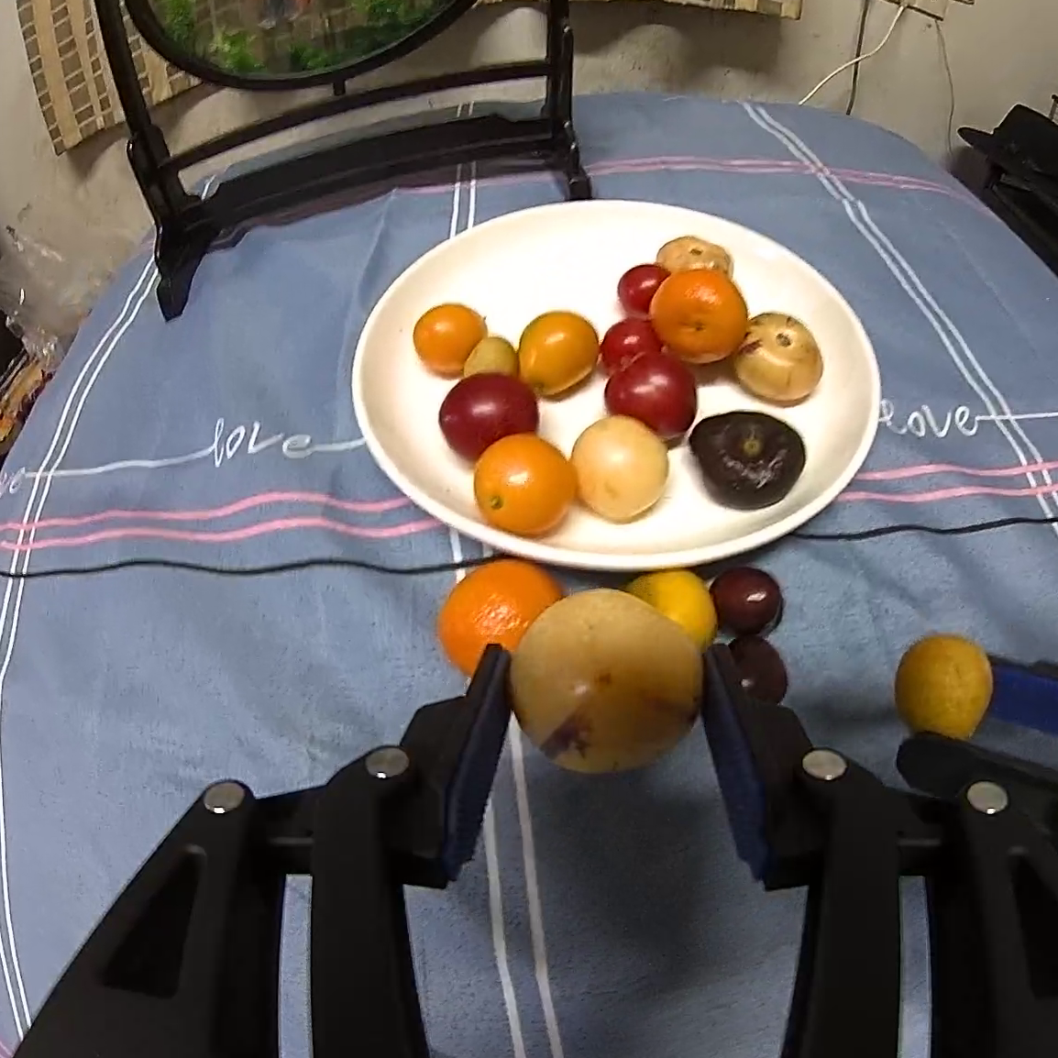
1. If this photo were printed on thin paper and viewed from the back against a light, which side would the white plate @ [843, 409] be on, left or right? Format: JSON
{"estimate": "left"}
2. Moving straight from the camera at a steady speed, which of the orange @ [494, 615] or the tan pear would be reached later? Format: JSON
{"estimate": "the orange"}
